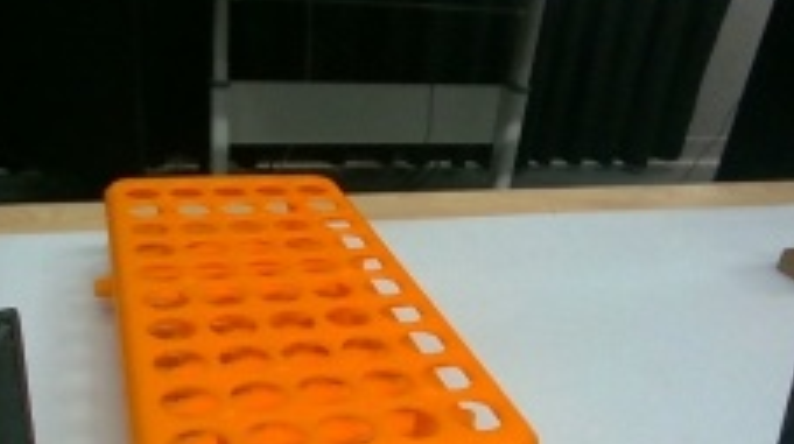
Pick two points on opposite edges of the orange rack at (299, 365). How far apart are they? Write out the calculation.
Actual size ≈ 12.3 cm
Edges: (127, 386), (476, 361)
Apparent size = √((476 − 127)² + (386 − 361)²) = 350 px
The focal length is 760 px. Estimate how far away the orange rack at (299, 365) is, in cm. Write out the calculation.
Distance = focal length × actual size ÷ apparent size = 760 × 12.3 ÷ 350 = 26.7 cm
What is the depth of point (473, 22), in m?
2.115
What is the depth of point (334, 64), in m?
2.028
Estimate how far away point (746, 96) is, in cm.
156.5
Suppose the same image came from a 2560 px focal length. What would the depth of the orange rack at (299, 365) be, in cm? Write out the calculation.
Distance = focal length × actual size ÷ apparent size = 2560 × 12.3 ÷ 350 = 90.0 cm
